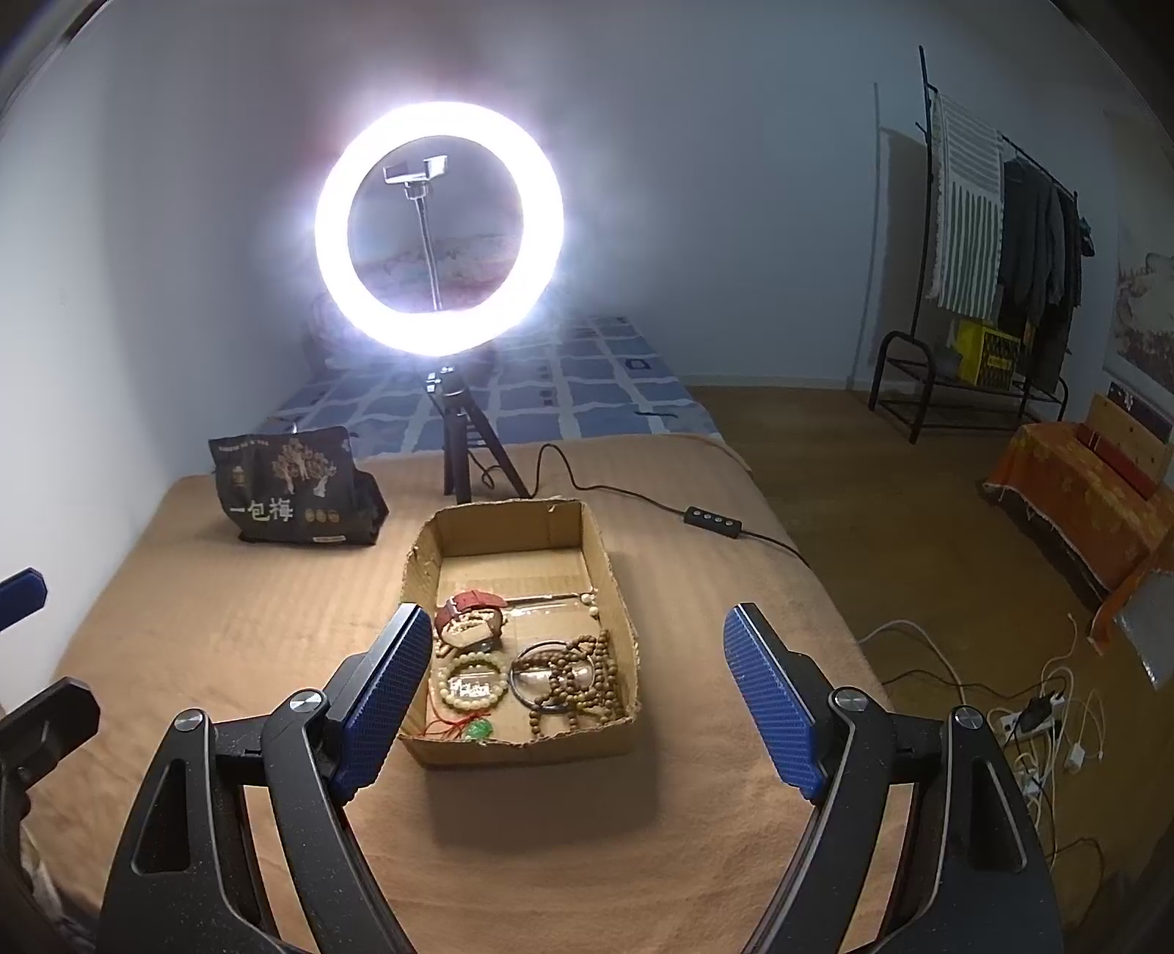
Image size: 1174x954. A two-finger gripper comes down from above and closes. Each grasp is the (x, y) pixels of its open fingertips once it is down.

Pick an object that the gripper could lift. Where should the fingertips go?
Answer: [[680, 518], [745, 533]]

